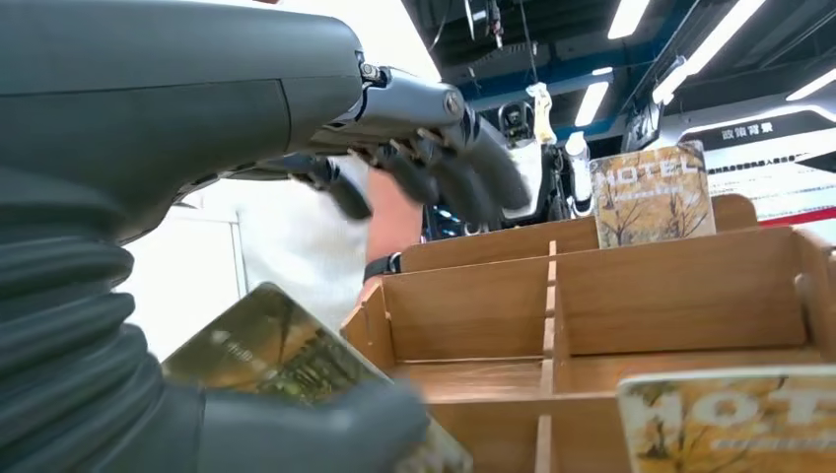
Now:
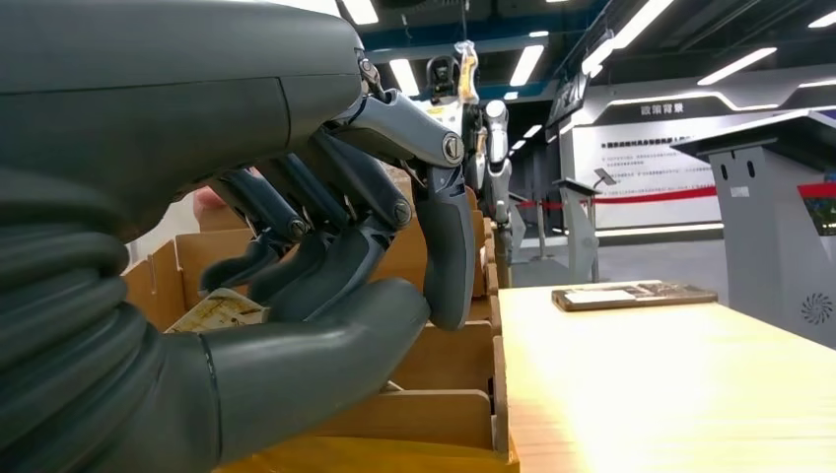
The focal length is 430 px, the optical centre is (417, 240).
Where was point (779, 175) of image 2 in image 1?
out of view
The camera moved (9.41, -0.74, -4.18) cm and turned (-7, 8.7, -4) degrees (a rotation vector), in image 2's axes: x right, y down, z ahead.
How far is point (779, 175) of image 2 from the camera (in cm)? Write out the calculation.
Same point in image 1: out of view, so can't triangulate
Estimated depth: about 116.7 cm
